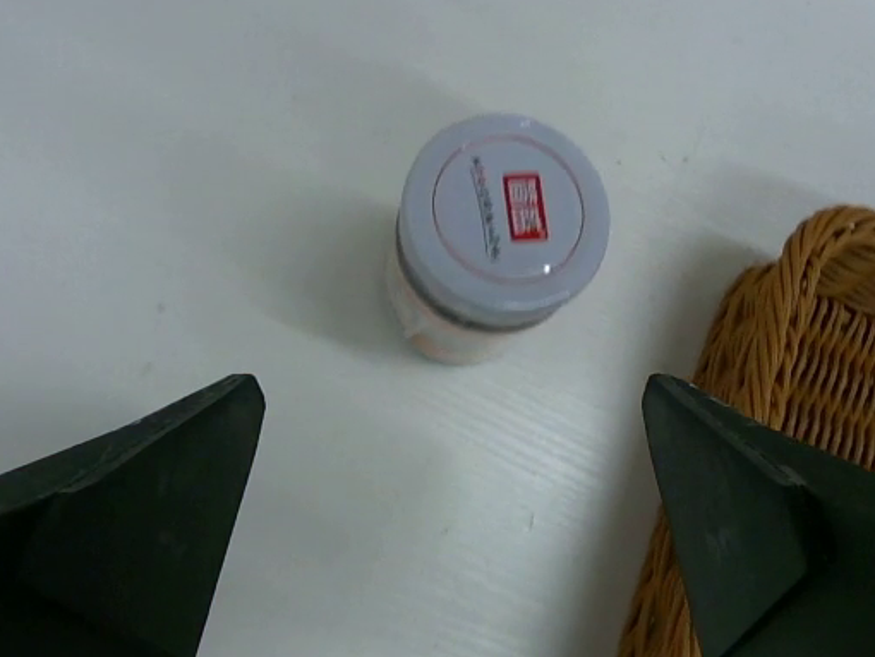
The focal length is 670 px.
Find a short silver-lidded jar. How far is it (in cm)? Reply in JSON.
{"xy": [501, 230], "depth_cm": 18.8}
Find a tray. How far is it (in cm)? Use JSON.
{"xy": [860, 342], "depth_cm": 30.1}
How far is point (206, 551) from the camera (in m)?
0.120
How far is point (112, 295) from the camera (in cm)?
25.6
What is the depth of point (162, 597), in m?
0.103
